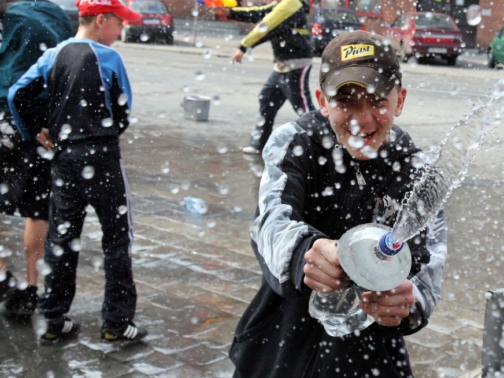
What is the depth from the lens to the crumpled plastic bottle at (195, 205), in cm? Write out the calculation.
Edges: (182, 203), (208, 208)
Actual size across the line of sight ≈ 22.8 cm
Size in pixels = √((208 - 182)² + (208 - 203)²) = 26 px
Focal length ≈ 820 px
Depth = focal length × actual size / size in pixels = 820 × 22.8 / 26 = 719.1 cm
